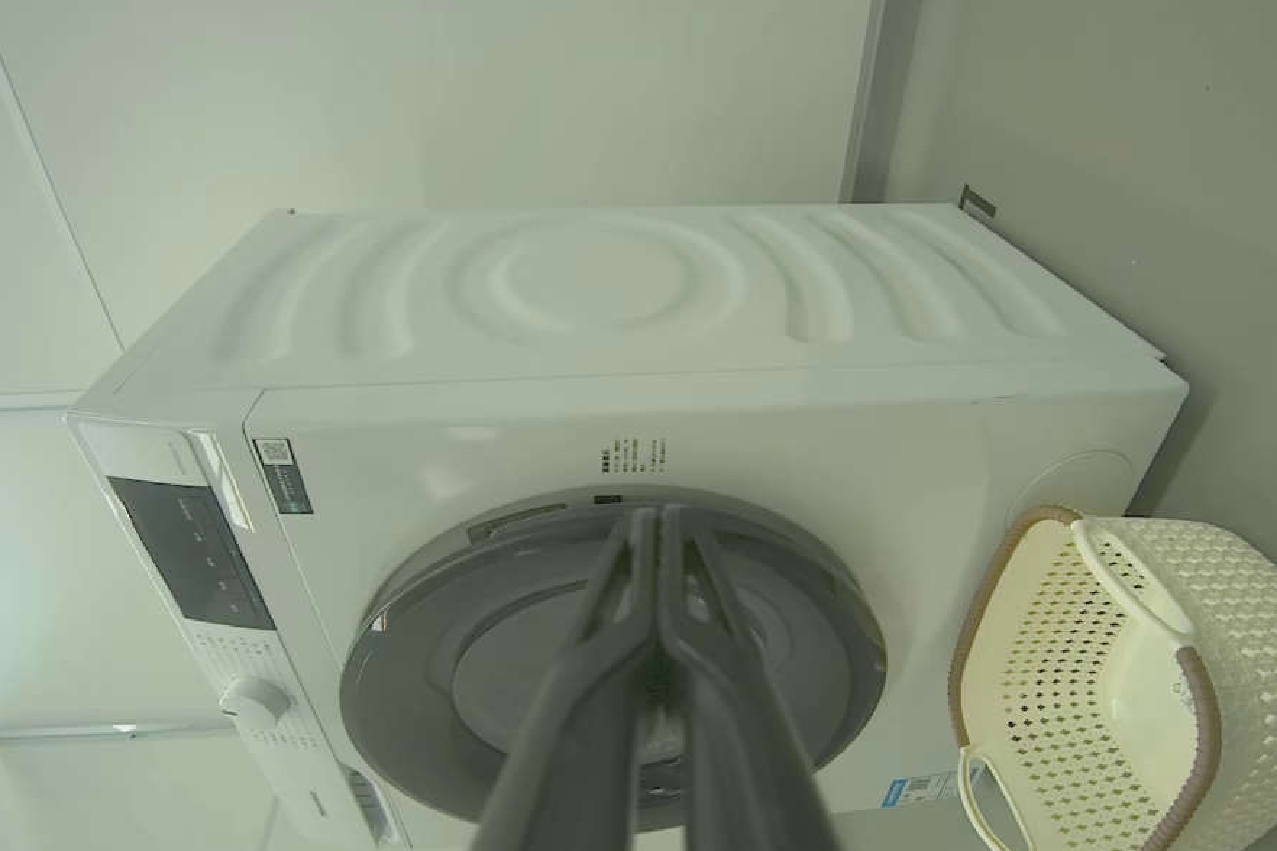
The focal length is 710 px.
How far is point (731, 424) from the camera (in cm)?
48.0
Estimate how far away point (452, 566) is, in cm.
47.7
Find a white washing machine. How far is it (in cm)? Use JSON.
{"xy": [382, 427], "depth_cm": 45.2}
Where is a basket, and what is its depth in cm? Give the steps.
Position in the image: (1161, 688)
Endpoints: (977, 830), (1266, 560)
Size in the image = sqrt((1266 - 977)^2 + (830 - 560)^2) = 396 px
Actual size ≈ 30.2 cm
Depth = focal length * actual size / size in the image = 710 * 30.2 / 396 = 54.1 cm
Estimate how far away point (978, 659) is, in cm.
64.1
